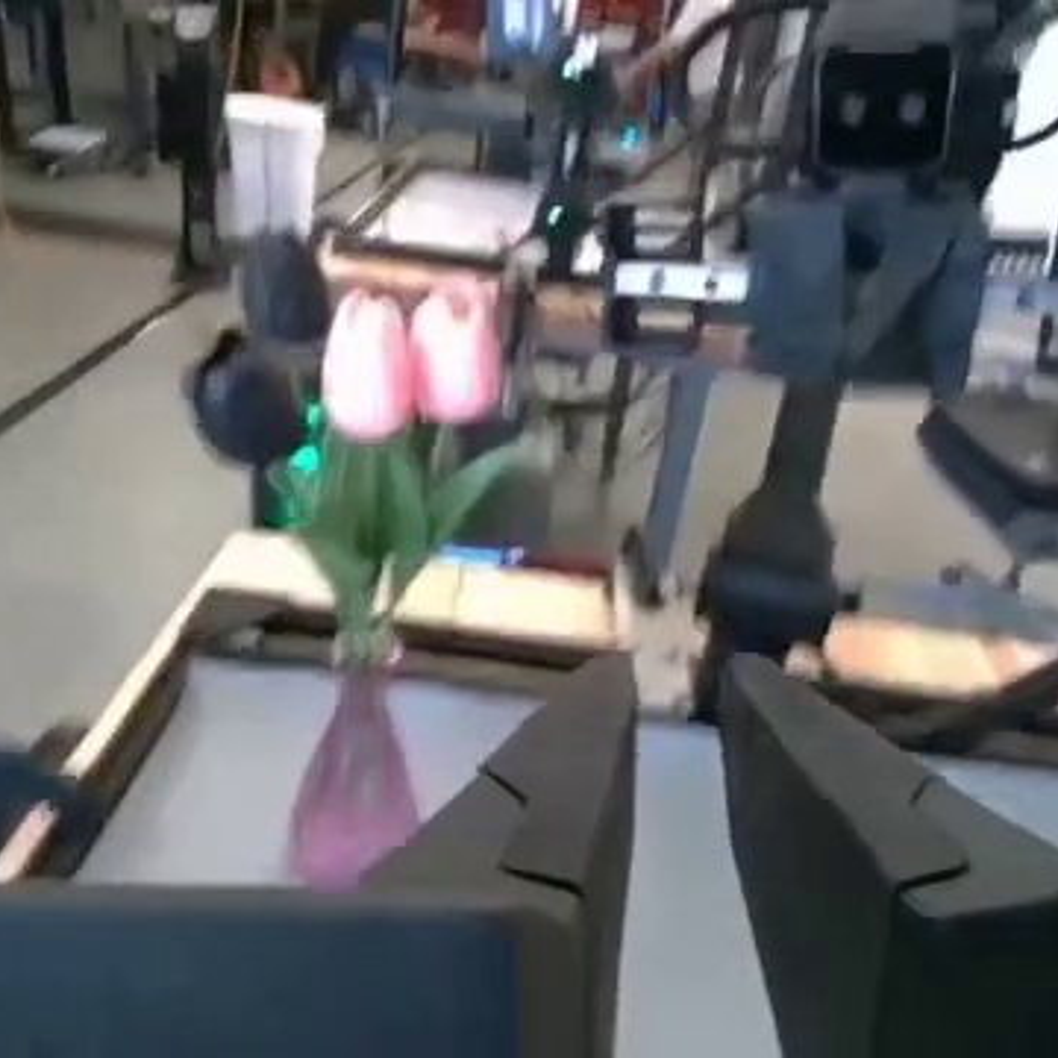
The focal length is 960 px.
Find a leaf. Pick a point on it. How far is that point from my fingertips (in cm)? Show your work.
Where the fingertips would meet: pixel (688, 703), depth ≈ 11.0 cm
Leaf: pixel (459, 495), depth ≈ 37.8 cm
Ahead = object depth - fingertip depth = 37.8 - 11.0 = 26.8 cm
Right of the fingertips ≈ -6.6 cm
Down from the fingertips ≈ -3.6 cm
Total distance = √(ahead² + right² + down²) = √(26.8² + (-6.6)² + (-3.6)²) = 27.8 cm
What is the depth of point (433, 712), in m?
0.617
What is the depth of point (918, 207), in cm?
27.9
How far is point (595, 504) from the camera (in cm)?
262.1
